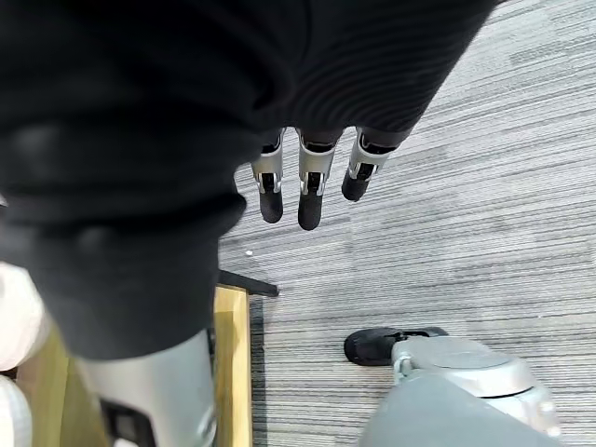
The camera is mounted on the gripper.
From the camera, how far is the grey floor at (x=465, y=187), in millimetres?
521mm.
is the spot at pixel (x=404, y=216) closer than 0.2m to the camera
No.
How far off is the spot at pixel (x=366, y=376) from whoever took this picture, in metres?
0.504m.
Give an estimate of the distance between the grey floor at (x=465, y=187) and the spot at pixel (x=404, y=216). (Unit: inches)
4.6in.
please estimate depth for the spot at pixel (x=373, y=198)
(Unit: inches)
22.9in.
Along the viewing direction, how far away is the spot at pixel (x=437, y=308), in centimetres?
48.8cm.
